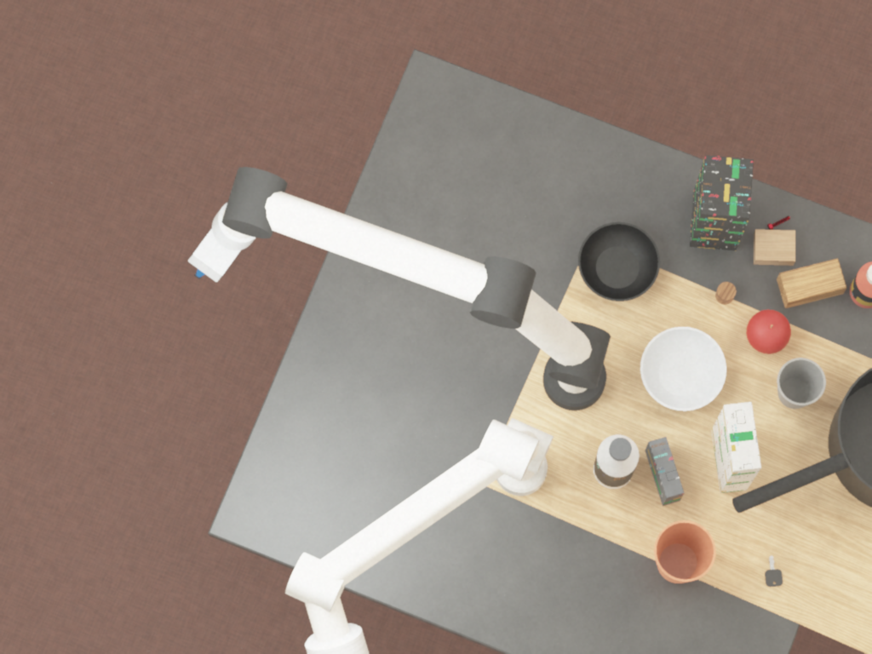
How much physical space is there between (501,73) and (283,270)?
1.691ft

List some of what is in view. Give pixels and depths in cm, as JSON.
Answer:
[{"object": "block", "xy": [774, 247], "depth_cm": 378.6}, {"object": "box", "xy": [664, 471], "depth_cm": 366.7}]

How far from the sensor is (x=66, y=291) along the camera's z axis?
459.8 cm

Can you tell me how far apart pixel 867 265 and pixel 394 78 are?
1220 mm

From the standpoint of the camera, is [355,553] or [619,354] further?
[619,354]

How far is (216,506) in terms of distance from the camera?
451.3cm

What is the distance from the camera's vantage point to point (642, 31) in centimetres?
470.0

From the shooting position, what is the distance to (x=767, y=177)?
464.0 cm

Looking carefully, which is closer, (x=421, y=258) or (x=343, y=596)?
(x=421, y=258)

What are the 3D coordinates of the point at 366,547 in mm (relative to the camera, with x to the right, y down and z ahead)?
(-84, 266, 3240)

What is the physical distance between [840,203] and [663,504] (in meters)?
1.094

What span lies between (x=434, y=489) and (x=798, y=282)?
2.578 feet

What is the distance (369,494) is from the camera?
3733 mm

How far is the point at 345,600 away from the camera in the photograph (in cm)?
447.6

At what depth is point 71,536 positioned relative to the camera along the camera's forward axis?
4.502m

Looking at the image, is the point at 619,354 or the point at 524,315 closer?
the point at 524,315

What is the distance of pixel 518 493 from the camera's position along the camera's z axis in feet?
12.163

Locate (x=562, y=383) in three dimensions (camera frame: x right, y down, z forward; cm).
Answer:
(17.5, 7.8, 370.4)
